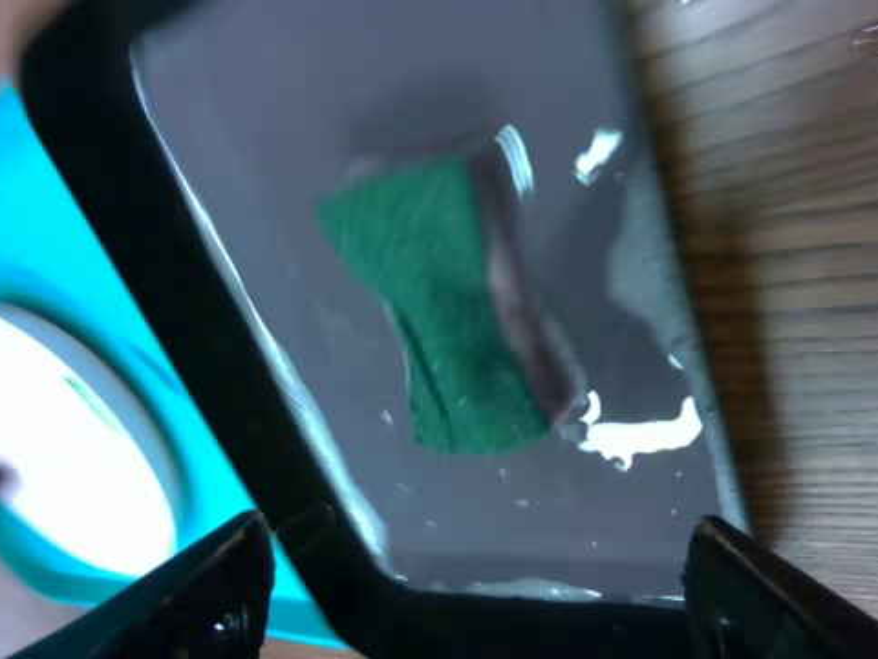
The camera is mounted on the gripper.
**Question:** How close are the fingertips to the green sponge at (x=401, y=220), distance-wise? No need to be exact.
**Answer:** 4 inches.

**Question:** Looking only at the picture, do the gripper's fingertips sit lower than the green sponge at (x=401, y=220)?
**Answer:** Yes.

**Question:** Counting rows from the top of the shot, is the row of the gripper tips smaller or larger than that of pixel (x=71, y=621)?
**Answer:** Smaller.

